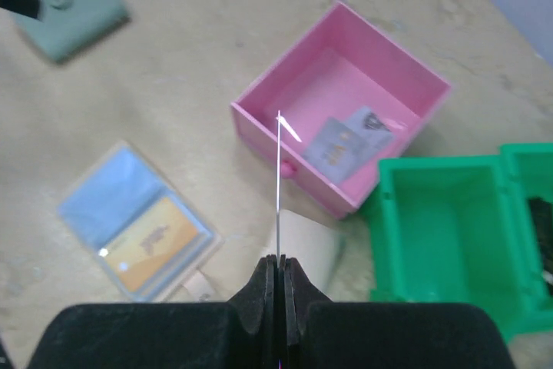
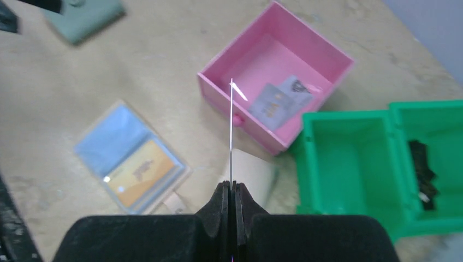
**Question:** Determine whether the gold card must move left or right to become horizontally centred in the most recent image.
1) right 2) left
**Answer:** 1)

